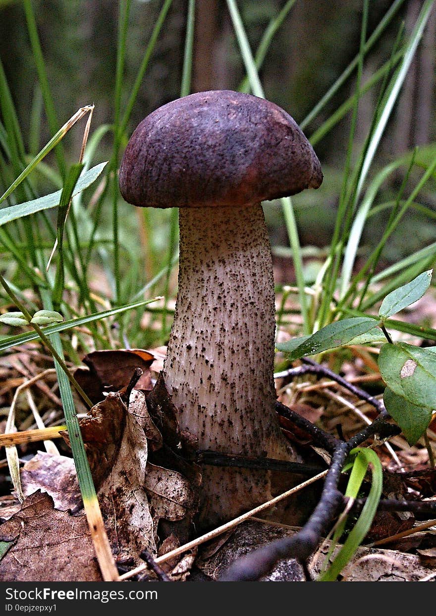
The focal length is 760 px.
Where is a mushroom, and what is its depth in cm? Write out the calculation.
Location: (221, 271)
Endpoints: (215, 93), (233, 515)
Apparent size = √((233 - 215)² + (515 - 93)²) = 422 px
Physical size ≈ 13.1 cm
Depth = focal length · physical size / apparent size = 760 · 13.1 / 422 = 23.6 cm
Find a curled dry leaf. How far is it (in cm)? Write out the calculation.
Location: (132, 476)
Endpoints: (107, 395), (155, 552)
Apparent size = √((155 - 107)² + (552 - 395)²) = 164 px
Physical size ≈ 4.8 cm
Depth = focal length · physical size / apparent size = 760 · 4.8 / 164 = 22.2 cm
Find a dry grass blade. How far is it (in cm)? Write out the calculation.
Location: (223, 528)
Endpoints: (119, 578), (326, 473)
Apparent size = √((326 - 119)² + (578 - 473)²) = 232 px
Physical size ≈ 6.7 cm
Depth = focal length · physical size / apparent size = 760 · 6.7 / 232 = 21.9 cm
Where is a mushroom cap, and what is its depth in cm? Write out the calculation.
Location: (217, 152)
Endpoints: (121, 162), (311, 147)
Apparent size = √((311 - 121)² + (162 - 147)²) = 191 px
Physical size ≈ 5.4 cm
Depth = focal length · physical size / apparent size = 760 · 5.4 / 191 = 21.5 cm
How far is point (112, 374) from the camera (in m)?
0.273
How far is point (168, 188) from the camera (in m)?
0.212
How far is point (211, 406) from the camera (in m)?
0.237
